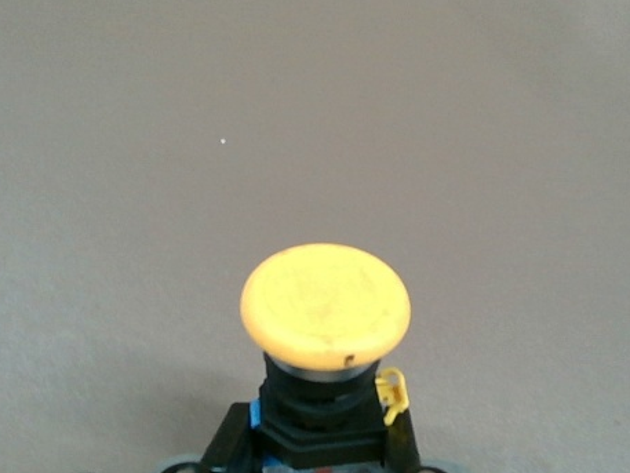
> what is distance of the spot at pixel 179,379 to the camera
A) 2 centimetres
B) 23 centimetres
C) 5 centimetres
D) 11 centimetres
B
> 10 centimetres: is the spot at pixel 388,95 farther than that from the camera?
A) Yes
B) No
A
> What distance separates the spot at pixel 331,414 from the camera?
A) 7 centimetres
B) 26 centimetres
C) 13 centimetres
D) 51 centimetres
C
